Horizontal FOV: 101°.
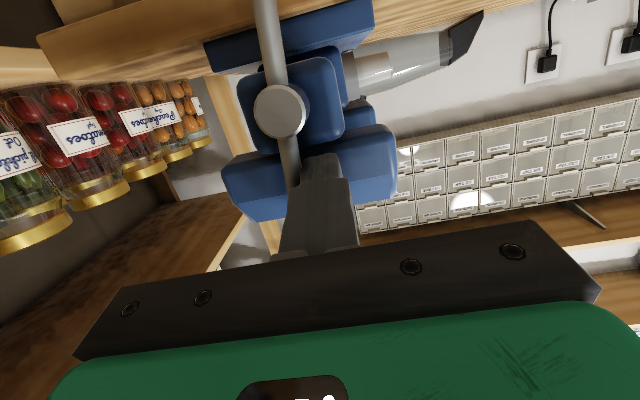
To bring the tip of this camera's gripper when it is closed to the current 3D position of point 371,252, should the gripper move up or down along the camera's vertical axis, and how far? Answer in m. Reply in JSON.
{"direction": "down", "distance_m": 0.030}

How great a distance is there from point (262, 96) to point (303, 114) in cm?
1.9

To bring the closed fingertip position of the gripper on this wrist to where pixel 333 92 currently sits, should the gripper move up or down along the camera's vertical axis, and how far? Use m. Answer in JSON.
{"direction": "up", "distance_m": 0.040}

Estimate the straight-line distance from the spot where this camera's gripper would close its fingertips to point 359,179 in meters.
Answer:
0.024

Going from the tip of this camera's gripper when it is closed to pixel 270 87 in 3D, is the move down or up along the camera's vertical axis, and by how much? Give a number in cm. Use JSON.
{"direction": "up", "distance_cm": 3.2}

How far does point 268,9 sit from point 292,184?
7.6 cm

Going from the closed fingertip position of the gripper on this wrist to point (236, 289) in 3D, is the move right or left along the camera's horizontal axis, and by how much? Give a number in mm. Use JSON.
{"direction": "left", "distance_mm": 22}

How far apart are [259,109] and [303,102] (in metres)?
0.020

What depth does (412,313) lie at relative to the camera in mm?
50

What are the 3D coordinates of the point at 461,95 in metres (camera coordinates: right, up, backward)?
(0.410, 0.303, -0.766)

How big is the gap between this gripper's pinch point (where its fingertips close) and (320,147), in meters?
0.014

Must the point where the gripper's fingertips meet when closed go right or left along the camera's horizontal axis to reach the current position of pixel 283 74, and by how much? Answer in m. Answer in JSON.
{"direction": "left", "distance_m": 0.018}

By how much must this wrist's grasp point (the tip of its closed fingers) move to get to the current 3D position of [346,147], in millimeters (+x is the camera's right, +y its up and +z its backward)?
(14, 13, 0)

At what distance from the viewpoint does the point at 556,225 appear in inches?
31.36

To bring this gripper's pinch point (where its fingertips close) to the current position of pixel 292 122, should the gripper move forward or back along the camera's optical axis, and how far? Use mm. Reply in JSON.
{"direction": "back", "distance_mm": 32}

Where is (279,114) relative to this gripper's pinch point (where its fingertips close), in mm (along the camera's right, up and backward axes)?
(-20, 21, 33)

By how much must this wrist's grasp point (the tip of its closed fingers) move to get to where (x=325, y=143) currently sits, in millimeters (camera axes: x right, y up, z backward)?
(2, 16, -5)

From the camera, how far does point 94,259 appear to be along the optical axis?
2.037 ft

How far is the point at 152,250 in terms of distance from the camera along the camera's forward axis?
1.945 feet

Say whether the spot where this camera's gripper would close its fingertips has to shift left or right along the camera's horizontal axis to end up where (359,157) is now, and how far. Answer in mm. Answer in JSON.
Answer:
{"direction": "right", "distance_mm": 21}
